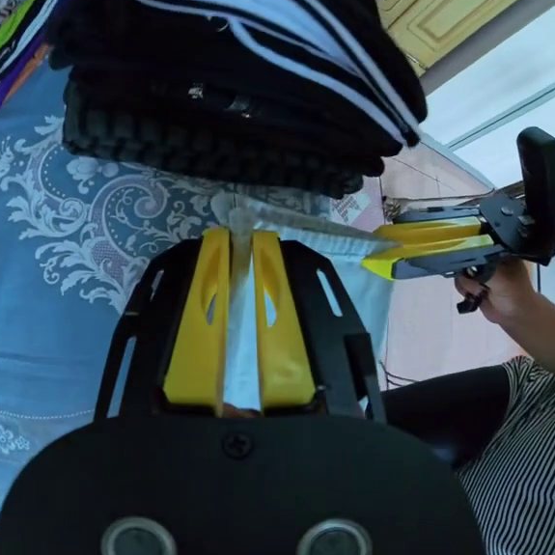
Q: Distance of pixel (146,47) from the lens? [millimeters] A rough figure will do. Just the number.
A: 182
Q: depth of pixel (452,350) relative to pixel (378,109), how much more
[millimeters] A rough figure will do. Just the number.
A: 1765
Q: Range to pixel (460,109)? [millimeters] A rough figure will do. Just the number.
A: 1662
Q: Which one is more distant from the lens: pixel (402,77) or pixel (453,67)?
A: pixel (453,67)
